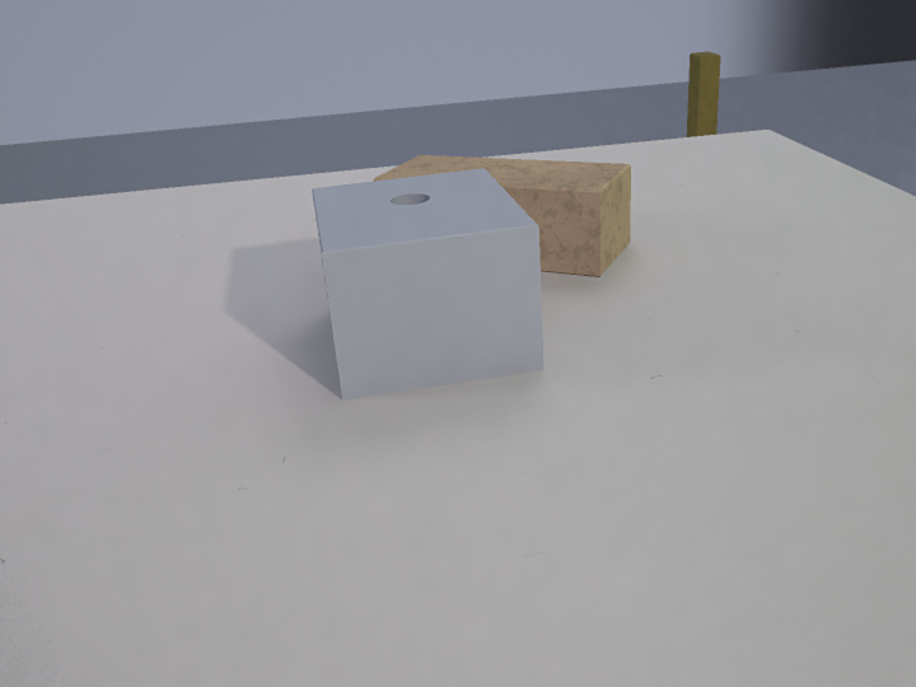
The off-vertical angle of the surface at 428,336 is 0°.
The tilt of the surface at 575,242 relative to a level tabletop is 90°.
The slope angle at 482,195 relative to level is 0°.
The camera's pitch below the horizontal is 25°.
